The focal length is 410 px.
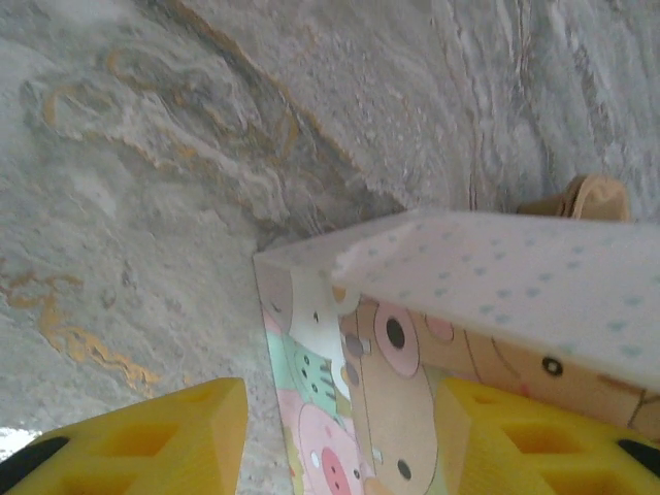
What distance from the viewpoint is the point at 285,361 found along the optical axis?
18.3 centimetres

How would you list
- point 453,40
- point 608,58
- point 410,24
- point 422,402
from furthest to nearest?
point 608,58
point 453,40
point 410,24
point 422,402

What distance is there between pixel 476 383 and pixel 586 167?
1.251 feet

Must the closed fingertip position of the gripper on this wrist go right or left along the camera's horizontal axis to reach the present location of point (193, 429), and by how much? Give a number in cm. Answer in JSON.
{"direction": "left", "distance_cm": 2.5}

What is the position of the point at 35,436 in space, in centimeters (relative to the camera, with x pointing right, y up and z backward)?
(-10.3, -6.5, -13.8)

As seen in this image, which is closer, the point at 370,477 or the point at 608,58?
the point at 370,477

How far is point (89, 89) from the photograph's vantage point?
13.6 cm

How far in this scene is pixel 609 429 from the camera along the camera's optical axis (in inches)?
2.58

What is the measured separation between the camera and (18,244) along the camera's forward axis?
12.9cm

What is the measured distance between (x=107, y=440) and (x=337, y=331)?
0.278ft

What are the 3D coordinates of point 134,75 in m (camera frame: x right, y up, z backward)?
(-0.072, 0.062, -0.144)

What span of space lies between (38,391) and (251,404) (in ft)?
0.278

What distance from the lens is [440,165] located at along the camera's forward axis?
253 millimetres

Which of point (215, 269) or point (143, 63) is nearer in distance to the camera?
point (143, 63)

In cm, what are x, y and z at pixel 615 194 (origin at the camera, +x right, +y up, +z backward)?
(20.9, 4.0, -29.8)

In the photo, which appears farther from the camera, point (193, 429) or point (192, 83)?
point (192, 83)

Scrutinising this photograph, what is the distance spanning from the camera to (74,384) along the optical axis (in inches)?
5.65

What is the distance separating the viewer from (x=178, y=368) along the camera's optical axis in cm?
16.6

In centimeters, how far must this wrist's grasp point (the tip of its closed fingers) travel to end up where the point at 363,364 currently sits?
4.0

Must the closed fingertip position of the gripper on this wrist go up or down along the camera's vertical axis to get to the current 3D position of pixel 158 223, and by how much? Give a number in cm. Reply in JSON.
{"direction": "up", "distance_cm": 4.5}

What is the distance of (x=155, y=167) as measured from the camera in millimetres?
152

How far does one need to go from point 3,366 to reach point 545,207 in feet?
1.018

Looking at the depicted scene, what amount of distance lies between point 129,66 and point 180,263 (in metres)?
0.074

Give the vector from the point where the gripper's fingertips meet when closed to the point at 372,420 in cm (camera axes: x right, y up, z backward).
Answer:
(1.1, -2.3, -4.4)

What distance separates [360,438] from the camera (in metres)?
0.148

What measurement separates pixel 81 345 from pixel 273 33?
0.147 metres

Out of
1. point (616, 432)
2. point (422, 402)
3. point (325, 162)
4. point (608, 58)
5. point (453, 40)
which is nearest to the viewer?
point (616, 432)
